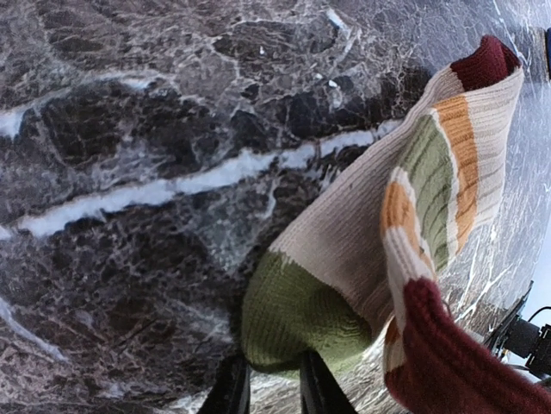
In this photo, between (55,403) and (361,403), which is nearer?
(55,403)

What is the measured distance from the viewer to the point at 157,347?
77 millimetres

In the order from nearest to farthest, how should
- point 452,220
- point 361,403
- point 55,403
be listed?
point 55,403 < point 452,220 < point 361,403

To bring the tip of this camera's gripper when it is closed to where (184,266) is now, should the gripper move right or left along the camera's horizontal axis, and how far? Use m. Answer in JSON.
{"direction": "left", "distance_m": 0.025}

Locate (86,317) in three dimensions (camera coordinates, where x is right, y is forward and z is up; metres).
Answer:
(-0.048, 0.065, -0.029)

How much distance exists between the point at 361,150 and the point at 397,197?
0.081ft

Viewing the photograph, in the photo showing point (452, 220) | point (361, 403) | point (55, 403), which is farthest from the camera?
point (361, 403)

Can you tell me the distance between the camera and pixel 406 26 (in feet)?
0.31

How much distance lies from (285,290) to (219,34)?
73mm

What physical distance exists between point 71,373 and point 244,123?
0.290ft

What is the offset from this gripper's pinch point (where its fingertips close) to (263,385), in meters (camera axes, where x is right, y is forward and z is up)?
(-0.005, 0.011, -0.016)

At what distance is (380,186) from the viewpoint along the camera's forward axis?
9.6 cm

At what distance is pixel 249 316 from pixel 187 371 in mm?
29

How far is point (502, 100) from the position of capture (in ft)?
0.30

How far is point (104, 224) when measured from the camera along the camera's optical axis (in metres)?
0.06

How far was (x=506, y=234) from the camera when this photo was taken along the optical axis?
8.74 inches

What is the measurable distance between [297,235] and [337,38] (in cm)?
6.3

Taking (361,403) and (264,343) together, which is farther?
(361,403)

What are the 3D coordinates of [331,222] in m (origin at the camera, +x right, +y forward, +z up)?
(0.020, 0.091, -0.005)

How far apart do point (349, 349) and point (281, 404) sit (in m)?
0.04

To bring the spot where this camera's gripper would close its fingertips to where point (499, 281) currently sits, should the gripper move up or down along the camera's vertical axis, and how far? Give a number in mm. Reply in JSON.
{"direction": "down", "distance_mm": 28}

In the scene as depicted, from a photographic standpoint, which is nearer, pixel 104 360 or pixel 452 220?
pixel 104 360

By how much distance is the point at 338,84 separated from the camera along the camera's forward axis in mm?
85

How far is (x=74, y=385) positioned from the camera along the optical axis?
0.07 meters

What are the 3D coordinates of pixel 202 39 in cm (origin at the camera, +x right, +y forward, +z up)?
(-1.6, 6.2, 4.1)

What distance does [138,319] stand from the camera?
0.07m

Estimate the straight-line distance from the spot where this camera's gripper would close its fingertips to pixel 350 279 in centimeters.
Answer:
4.0
